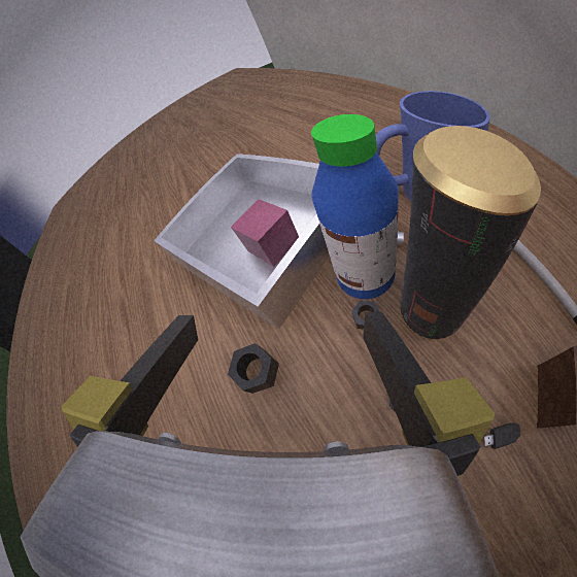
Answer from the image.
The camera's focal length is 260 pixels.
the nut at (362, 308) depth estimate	19.2 cm
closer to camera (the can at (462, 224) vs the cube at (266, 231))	The can
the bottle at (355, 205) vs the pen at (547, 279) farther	The pen
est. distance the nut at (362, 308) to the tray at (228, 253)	15.0 cm
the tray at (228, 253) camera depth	26.8 cm
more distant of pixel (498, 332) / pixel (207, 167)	Pixel (207, 167)
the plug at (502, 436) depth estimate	11.1 cm
